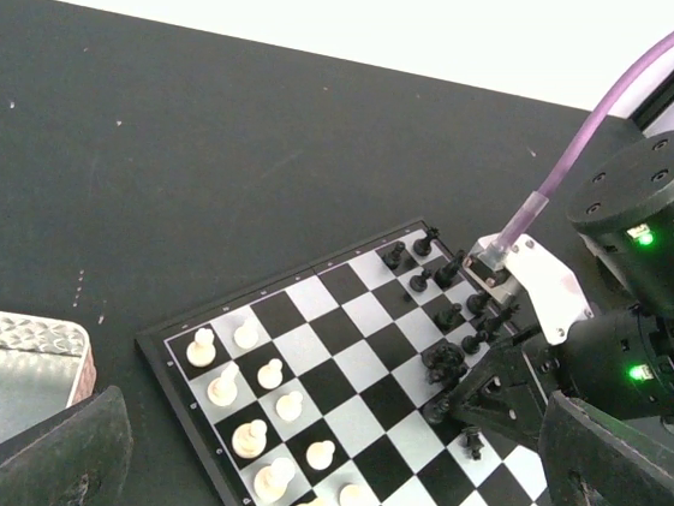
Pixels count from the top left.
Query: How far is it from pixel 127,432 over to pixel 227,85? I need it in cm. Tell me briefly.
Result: roughly 49 cm
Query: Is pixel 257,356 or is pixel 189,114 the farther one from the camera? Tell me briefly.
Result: Pixel 189,114, I'd say.
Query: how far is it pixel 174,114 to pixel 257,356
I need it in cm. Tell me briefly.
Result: That's roughly 27 cm.
